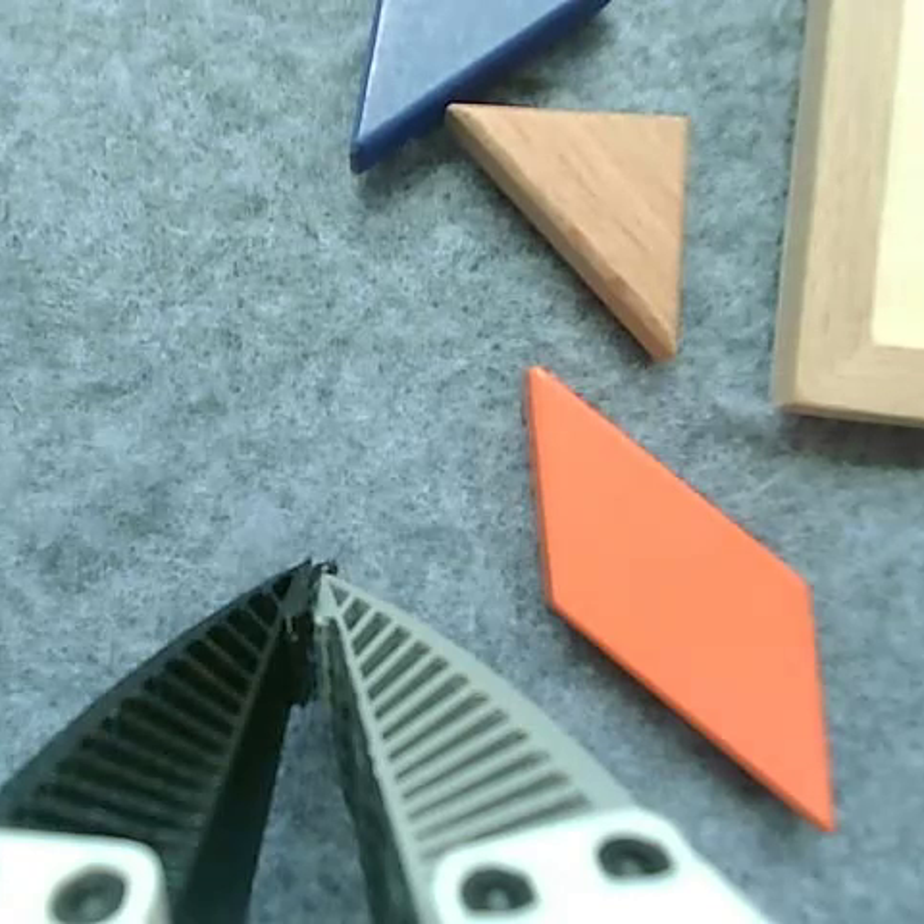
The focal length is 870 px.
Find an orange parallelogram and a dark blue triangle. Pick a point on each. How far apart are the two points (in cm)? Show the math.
Orange parallelogram: pixel (653, 572), depth ≈ 12.1 cm
Dark blue triangle: pixel (436, 49), depth ≈ 12.5 cm
Gap in the image plane ≈ 8.0 cm
Depth gap = 12.5 − 12.1 = 0.4 cm
Distance = √(gap in the image plane² + depth gap²) = √(8.0² + 0.4²) = 8.0 cm
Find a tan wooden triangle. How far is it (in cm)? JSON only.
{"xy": [597, 178], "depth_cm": 12.4}
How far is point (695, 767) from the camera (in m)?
0.128
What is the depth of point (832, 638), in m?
0.128
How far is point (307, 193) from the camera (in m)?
0.135
